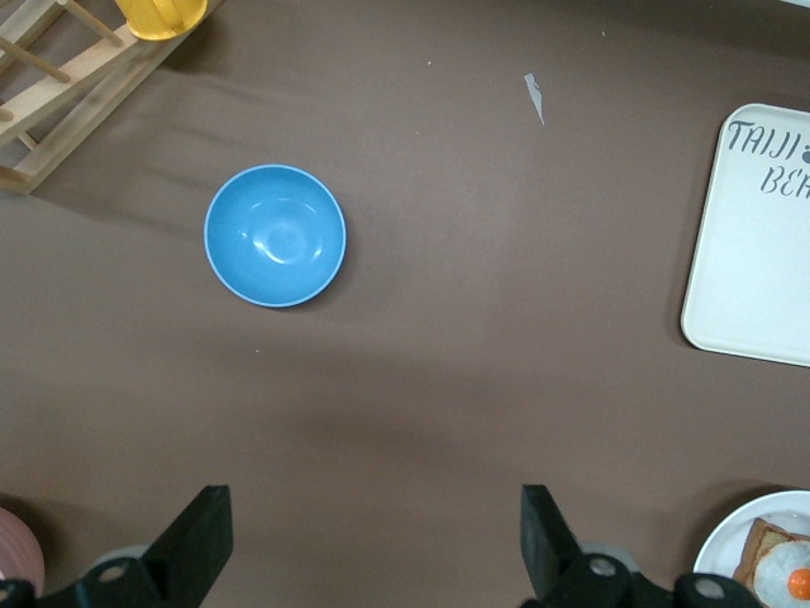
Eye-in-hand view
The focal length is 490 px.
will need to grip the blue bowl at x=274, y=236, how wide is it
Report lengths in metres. 0.134
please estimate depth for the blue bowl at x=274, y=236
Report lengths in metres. 0.501
